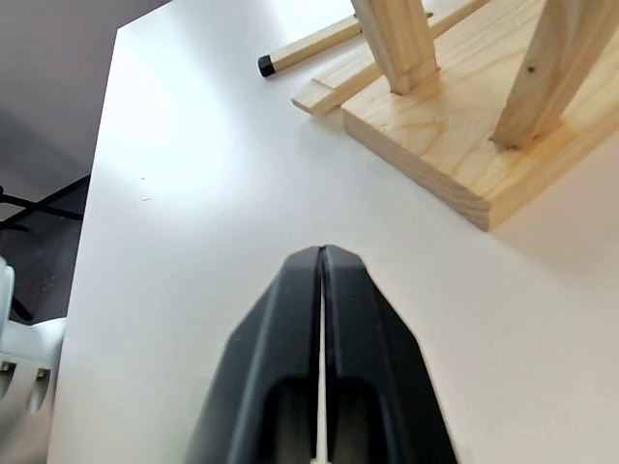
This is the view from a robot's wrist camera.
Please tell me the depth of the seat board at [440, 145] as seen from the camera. 169 mm
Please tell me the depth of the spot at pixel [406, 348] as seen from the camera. 62 mm
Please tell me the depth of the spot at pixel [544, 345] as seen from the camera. 122 mm
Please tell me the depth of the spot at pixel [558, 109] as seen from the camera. 135 mm
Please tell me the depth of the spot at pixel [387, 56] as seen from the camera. 185 mm
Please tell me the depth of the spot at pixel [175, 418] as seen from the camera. 157 mm
